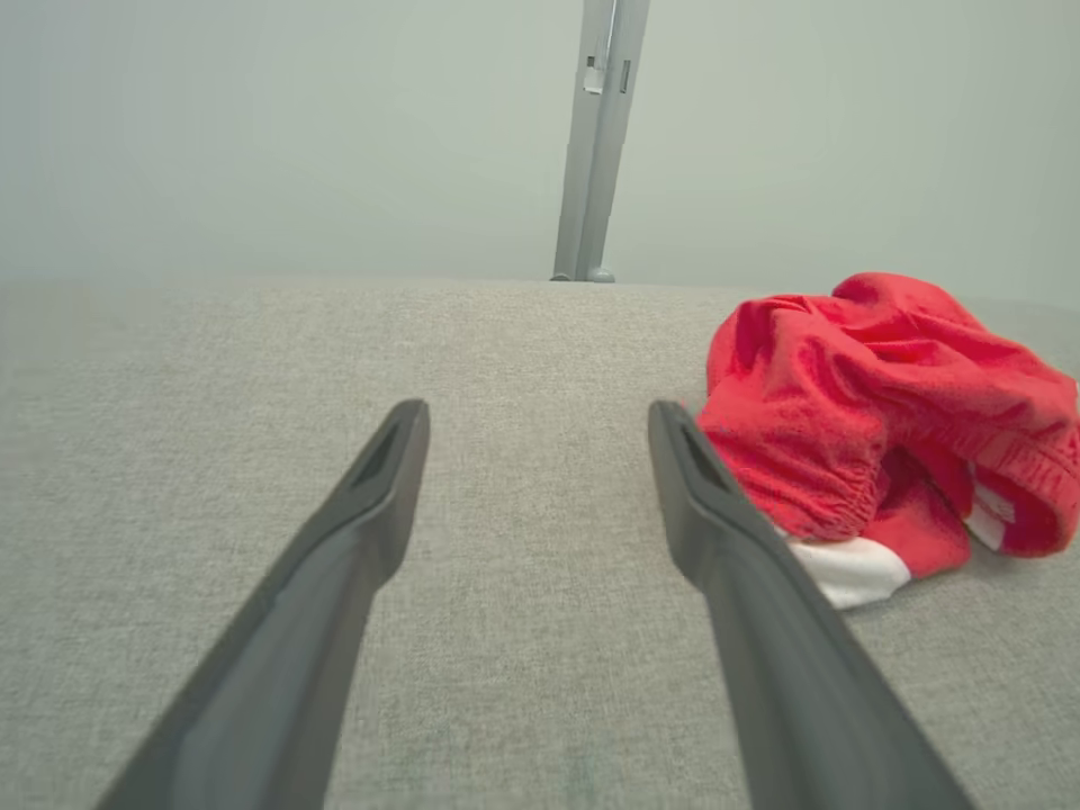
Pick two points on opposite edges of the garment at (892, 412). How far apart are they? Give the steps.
Real size ≈ 12.8 cm
Endpoints: (856, 276), (934, 572)
Size in the image = √((934 - 856)² + (572 - 276)²) = 306 px
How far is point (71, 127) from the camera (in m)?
0.593
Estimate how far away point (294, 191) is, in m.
0.665
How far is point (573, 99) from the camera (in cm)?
64.1
